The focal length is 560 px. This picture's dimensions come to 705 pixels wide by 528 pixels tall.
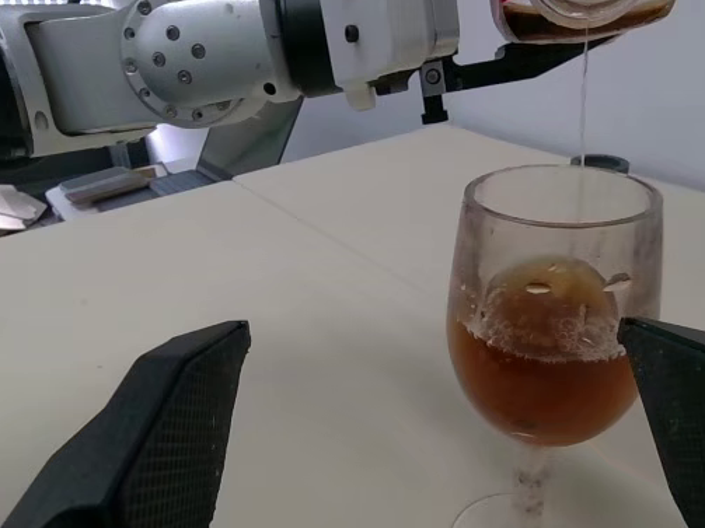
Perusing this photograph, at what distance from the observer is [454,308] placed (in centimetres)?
19.0

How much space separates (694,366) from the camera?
0.076 meters

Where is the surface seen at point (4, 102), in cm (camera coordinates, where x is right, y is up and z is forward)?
(-13.6, 6.3, 22.3)

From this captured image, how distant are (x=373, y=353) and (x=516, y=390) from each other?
0.694 feet

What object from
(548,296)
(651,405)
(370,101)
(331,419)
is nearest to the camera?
(651,405)

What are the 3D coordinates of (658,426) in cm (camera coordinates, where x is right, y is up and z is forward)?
(5.1, -2.7, 8.7)

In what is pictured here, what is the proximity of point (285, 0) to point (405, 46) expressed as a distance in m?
0.068

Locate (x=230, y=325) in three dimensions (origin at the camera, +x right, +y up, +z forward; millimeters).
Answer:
(-21, -11, 96)

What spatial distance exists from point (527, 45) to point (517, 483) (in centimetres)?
17.7

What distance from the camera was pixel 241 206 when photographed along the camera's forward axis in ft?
2.184

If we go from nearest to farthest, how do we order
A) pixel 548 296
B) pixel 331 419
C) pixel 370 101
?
pixel 548 296 → pixel 370 101 → pixel 331 419

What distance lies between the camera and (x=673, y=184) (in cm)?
63.0

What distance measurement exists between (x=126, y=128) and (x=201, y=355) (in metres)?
0.197

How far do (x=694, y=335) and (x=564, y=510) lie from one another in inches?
8.17

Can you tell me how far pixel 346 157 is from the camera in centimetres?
79.9

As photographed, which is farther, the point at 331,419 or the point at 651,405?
the point at 331,419

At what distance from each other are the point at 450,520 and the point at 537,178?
0.167 m

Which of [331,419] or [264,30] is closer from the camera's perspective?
[264,30]

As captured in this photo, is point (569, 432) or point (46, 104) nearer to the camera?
point (569, 432)

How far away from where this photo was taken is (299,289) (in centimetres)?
46.8

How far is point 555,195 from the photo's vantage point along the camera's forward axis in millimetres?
191

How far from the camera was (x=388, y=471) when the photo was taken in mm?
285

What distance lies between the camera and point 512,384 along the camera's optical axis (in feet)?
0.564
